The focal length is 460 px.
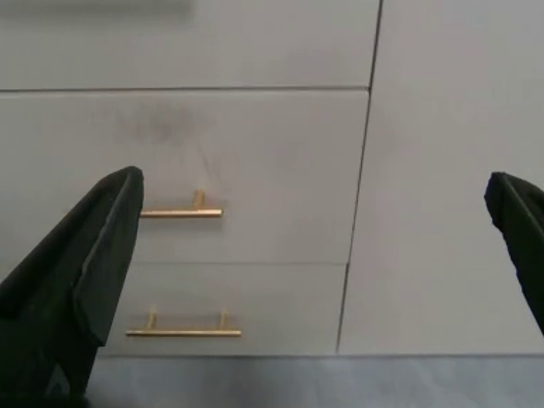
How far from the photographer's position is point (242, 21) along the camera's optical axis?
32.8 centimetres

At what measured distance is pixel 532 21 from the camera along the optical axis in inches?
12.64

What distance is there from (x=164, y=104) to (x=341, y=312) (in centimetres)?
36.0

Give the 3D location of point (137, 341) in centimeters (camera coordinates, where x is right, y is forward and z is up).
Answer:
(-19.0, 65.3, -19.4)

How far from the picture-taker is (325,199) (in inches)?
17.75

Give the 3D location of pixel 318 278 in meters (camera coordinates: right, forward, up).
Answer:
(0.055, 0.542, -0.088)

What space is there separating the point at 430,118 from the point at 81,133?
0.302m

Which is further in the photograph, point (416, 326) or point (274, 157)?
point (416, 326)

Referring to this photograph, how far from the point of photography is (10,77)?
0.365m

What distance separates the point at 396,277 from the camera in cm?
54.1

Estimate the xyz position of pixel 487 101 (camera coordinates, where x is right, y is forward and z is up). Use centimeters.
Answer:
(17.8, 36.9, 8.5)

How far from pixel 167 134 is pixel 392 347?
456 mm

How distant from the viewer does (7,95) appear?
37.8 cm

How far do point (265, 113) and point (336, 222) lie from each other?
0.498 feet

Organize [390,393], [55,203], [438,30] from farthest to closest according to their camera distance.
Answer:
[390,393], [55,203], [438,30]

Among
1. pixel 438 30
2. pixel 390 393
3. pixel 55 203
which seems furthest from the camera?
pixel 390 393

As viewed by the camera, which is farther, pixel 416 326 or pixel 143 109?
pixel 416 326

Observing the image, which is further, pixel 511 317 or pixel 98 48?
pixel 511 317

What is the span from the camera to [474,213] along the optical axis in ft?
1.521

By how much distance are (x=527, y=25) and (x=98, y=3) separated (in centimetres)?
31.1

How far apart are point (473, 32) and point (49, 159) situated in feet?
1.238

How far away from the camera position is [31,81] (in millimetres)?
368

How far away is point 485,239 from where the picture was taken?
1.614ft
